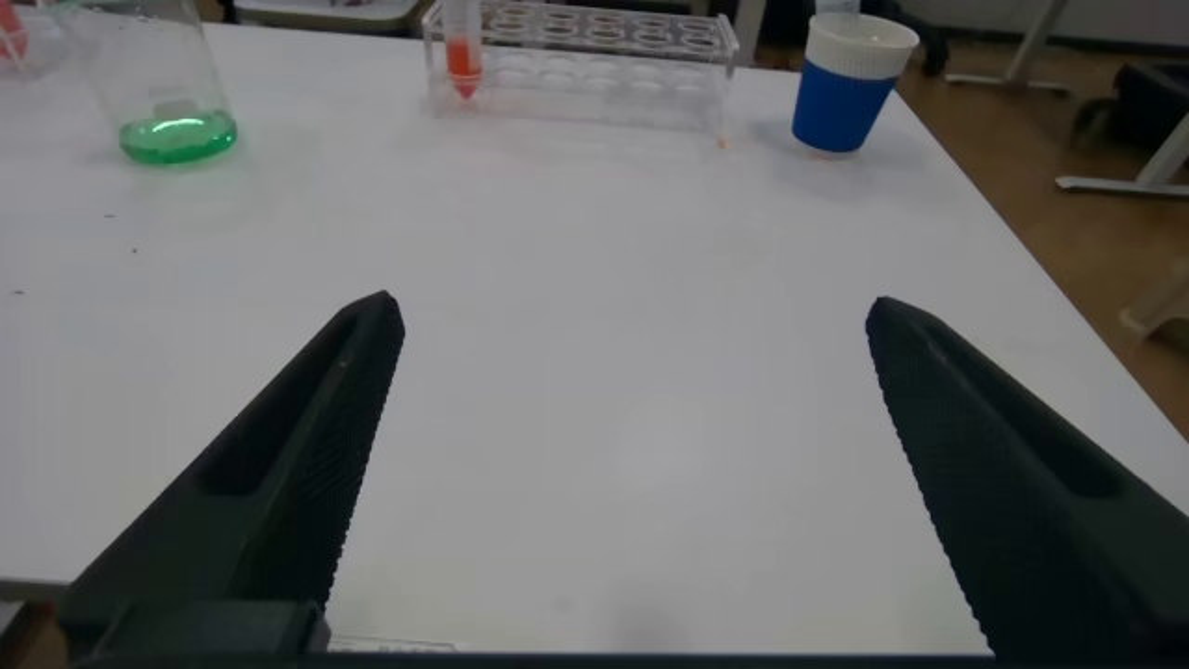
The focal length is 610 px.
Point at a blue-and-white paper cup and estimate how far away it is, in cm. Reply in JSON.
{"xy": [861, 45], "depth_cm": 41.4}
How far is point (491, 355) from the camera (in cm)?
30.8
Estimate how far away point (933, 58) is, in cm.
266.9
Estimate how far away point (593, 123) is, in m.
0.50
